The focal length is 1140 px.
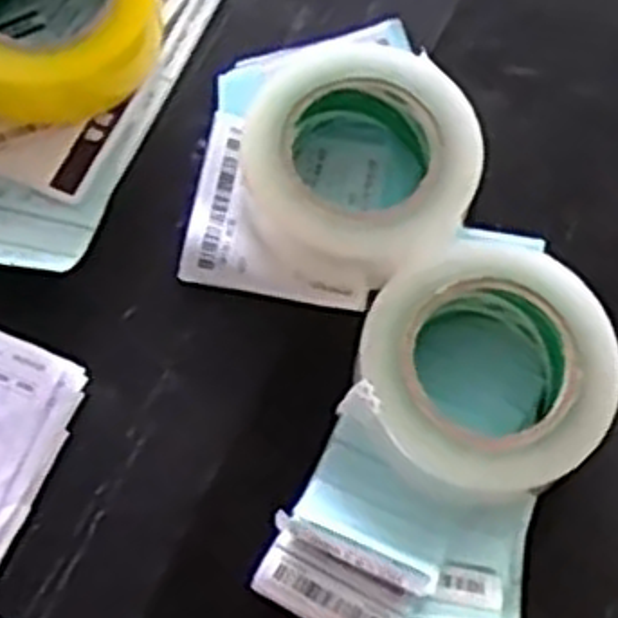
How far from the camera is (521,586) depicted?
0.554m

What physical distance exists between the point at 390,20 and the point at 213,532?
1.003 feet

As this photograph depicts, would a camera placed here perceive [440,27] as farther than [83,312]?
Yes

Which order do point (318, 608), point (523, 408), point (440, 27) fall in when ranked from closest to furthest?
point (318, 608)
point (523, 408)
point (440, 27)

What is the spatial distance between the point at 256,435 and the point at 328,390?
43 millimetres

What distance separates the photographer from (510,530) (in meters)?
0.564

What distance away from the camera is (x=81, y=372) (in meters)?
0.589

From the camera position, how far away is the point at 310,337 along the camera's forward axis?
59.2 centimetres

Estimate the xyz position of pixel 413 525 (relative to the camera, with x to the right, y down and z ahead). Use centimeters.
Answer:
(5.1, 10.5, 56.2)

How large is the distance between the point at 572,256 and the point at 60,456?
29.2 cm

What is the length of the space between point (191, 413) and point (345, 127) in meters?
0.182

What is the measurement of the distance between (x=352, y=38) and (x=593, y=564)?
1.028ft

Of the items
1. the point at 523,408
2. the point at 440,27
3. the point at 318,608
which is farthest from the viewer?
the point at 440,27

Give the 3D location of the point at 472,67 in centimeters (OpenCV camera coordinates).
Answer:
(9.5, -14.0, 65.2)

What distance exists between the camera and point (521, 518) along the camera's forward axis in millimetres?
570

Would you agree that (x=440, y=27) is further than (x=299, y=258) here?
Yes

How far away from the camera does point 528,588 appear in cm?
55.6

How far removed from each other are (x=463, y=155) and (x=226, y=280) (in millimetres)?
141

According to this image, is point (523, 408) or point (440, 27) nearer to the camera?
point (523, 408)

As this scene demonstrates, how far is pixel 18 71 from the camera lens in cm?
61.5

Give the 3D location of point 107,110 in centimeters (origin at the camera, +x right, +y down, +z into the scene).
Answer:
(-11.4, -11.2, 63.5)

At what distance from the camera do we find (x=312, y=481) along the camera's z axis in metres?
0.565

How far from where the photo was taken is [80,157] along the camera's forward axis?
62.8 cm
